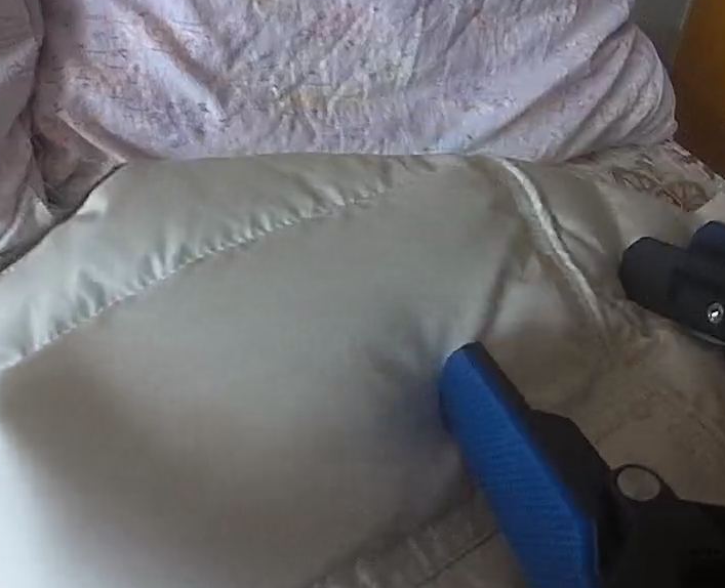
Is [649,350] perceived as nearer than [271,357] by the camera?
No

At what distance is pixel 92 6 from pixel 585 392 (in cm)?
31.1

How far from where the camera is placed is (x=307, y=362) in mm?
117

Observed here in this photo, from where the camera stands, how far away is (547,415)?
10.2 centimetres

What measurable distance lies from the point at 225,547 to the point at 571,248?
0.367 feet

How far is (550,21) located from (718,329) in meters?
0.352

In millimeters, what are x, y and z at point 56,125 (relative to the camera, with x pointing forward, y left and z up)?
(306, 166, 91)

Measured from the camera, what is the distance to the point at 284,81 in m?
0.355

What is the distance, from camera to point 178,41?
31.6cm

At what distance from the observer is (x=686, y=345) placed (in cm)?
15.0

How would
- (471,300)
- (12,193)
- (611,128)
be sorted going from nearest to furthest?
(471,300), (12,193), (611,128)

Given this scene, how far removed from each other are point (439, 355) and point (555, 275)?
0.042 metres

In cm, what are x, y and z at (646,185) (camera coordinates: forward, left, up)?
(51.3, -25.6, 8.2)

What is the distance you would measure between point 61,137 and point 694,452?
326 millimetres

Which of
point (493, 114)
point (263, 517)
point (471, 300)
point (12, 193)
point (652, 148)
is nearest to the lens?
point (263, 517)

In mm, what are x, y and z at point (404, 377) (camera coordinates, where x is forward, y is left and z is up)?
(121, -8, -16)

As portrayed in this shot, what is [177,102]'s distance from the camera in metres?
0.327

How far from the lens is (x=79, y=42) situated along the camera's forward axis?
11.99 inches

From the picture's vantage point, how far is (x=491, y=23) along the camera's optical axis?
1.305ft

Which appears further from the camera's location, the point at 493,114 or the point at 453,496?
the point at 493,114

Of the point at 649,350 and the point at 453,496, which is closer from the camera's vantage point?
the point at 453,496

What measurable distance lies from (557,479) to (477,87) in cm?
37.7

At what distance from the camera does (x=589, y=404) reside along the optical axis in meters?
0.129
